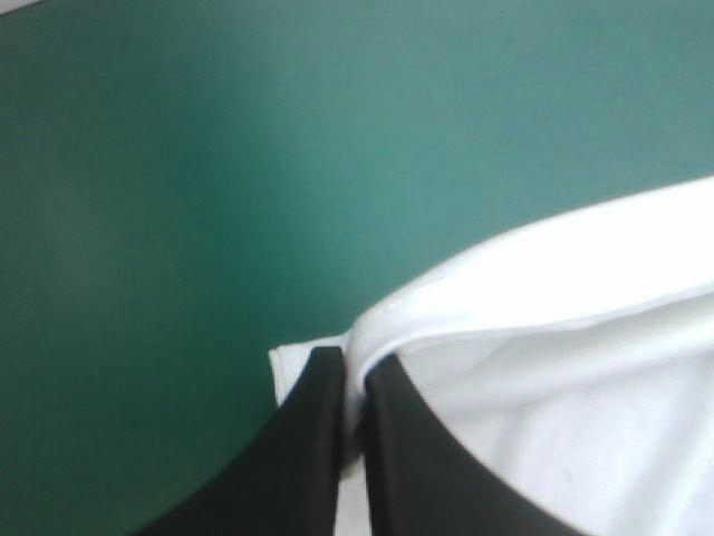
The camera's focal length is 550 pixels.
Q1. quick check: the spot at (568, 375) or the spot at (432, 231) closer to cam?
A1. the spot at (568, 375)

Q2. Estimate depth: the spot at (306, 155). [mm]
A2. 227mm

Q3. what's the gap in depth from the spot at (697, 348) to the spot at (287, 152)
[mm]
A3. 39mm

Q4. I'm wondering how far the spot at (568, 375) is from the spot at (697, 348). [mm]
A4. 45mm

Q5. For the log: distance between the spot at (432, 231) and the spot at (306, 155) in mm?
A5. 60mm

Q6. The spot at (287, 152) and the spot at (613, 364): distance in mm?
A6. 145mm

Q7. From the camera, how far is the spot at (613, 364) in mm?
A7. 188mm

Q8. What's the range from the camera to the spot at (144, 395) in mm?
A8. 208mm

